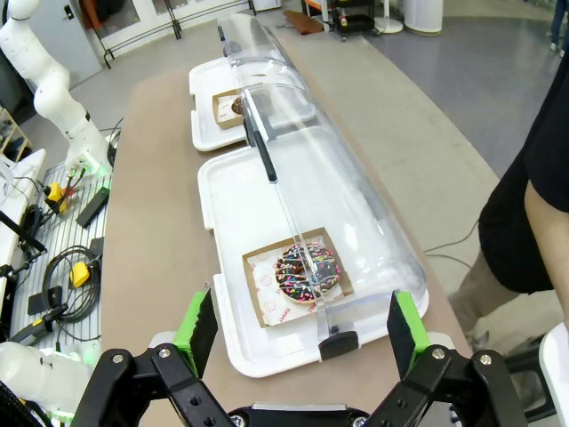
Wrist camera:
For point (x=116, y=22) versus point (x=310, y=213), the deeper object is point (x=116, y=22).
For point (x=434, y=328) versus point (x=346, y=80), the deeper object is point (x=346, y=80).
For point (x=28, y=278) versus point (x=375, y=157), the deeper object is point (x=375, y=157).
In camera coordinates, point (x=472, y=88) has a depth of 6.8 feet.
